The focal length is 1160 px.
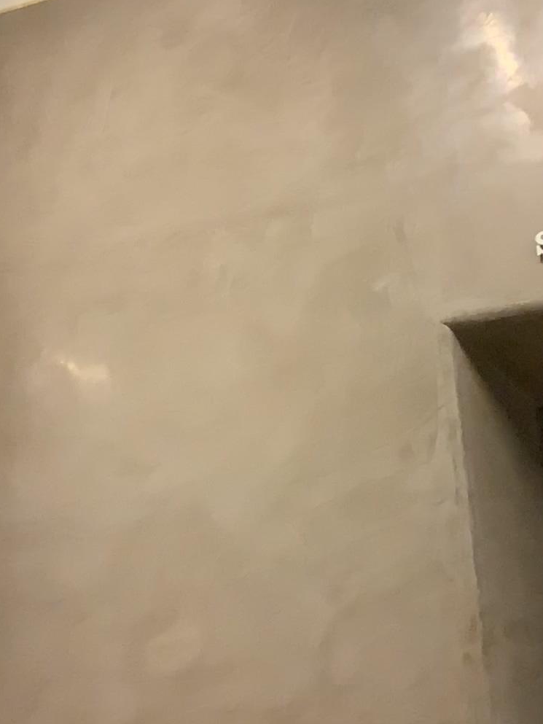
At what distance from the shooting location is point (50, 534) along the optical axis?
386cm

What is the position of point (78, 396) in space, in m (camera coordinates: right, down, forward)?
(-0.65, 0.12, 3.94)

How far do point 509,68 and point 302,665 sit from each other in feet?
6.32

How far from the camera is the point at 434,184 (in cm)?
362

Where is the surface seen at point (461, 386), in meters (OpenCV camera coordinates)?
(0.57, 0.07, 3.46)

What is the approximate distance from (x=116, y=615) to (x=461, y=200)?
169 centimetres

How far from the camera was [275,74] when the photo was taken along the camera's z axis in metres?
3.92

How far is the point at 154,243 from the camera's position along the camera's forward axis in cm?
395

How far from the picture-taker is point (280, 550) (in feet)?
11.6

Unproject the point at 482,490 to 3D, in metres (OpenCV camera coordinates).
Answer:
(0.63, 0.38, 3.45)

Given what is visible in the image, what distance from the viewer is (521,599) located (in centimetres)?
353

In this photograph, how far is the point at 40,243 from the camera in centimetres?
413

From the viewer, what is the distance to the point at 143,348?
388cm

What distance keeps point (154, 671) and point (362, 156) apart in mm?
1746

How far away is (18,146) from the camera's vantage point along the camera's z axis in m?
4.26
